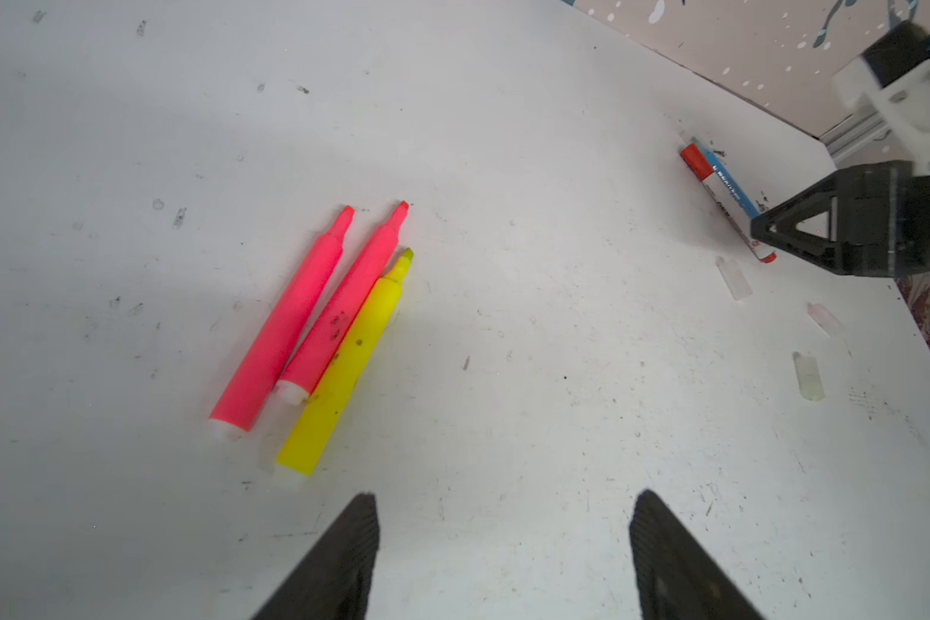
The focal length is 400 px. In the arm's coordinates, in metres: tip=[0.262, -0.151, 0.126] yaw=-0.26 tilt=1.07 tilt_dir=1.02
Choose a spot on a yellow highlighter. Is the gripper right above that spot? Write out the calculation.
Yellow highlighter: at (344, 363)
Going straight down, the gripper lands at: (383, 523)
Error right in the picture ≈ -0.031 m
Error up in the picture ≈ 0.061 m
Picture right, in the arm's axes = (cos(yaw), sin(yaw)) = (cos(-0.26), sin(-0.26)) = (0.966, -0.257)
Picture up, in the arm's axes = (-sin(yaw), cos(yaw)) = (0.257, 0.966)
Move = error right × picture right + error up × picture up = -0.031 × (0.966, -0.257) + 0.061 × (0.257, 0.966) = (-0.014, 0.067) m
Target = tip + move = (0.262, -0.151) + (-0.014, 0.067) = (0.248, -0.084) m
Length of the move = √((-0.014)² + 0.067²) = 0.068 m
Lined up (within 0.02 m)? 0.068 ≥ 0.02, so no
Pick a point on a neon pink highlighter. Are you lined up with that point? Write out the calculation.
Neon pink highlighter: at (286, 326)
Going straight down, the gripper lands at: (383, 523)
Error right in the picture ≈ -0.058 m
Error up in the picture ≈ 0.073 m
Picture right, in the arm's axes = (cos(yaw), sin(yaw)) = (cos(-0.26), sin(-0.26)) = (0.966, -0.257)
Picture up, in the arm's axes = (-sin(yaw), cos(yaw)) = (0.257, 0.966)
Move = error right × picture right + error up × picture up = -0.058 × (0.966, -0.257) + 0.073 × (0.257, 0.966) = (-0.037, 0.085) m
Target = tip + move = (0.262, -0.151) + (-0.037, 0.085) = (0.225, -0.066) m
Length of the move = √((-0.037)² + 0.085²) = 0.093 m
Lined up (within 0.02 m)? 0.093 ≥ 0.02, so no
